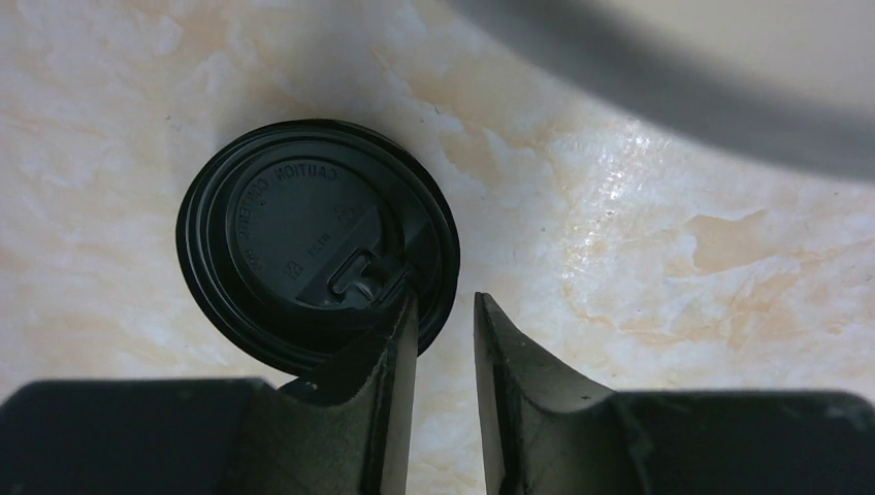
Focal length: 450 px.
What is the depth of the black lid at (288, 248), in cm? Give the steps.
Actual size: about 9.3 cm
Edges: (181, 268), (452, 220)
Size in the image = sqrt((452 - 181)^2 + (268 - 220)^2) = 275 px
Depth = focal length * actual size / size in the image = 450 * 9.3 / 275 = 15.2 cm
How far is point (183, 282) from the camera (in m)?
0.19
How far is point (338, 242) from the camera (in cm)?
15.5
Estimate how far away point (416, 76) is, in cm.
15.2
